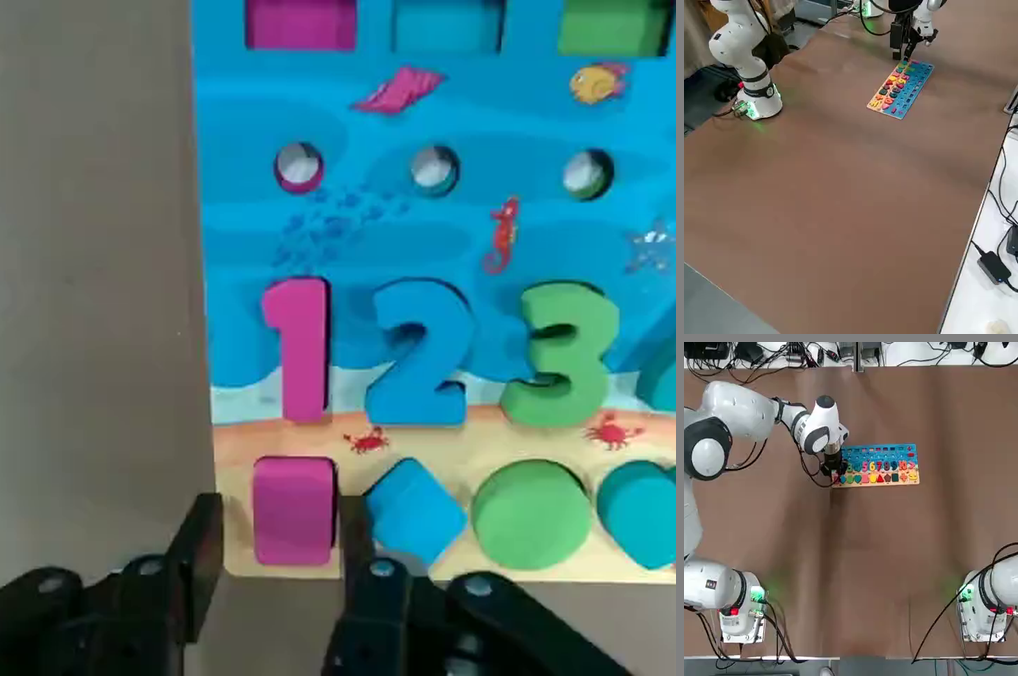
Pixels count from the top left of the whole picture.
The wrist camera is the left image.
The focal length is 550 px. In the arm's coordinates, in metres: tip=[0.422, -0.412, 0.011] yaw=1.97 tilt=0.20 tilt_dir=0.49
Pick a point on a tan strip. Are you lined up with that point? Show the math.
Tan strip: pixel (423, 440)
Going straight down, the gripper lands at: (283, 523)
Error right in the picture ~ 0.039 m
Error up in the picture ~ 0.024 m
Picture right, in the arm's axes = (cos(yaw), sin(yaw)) = (cos(1.97), sin(1.97)) = (-0.389, 0.921)
Picture up, in the arm's axes = (-sin(yaw), cos(yaw)) = (-0.921, -0.389)
Move = error right * picture right + error up * picture up = 0.039 * (-0.389, 0.921) + 0.024 * (-0.921, -0.389) = (-0.037, 0.027) m
New position = tip + move = (0.422, -0.412) + (-0.037, 0.027) = (0.385, -0.385) m
Distance to move = sqrt((-0.037)**2 + 0.027**2) = 0.046 m
Lined up (within 0.02 m)? 0.046 >= 0.02, so no
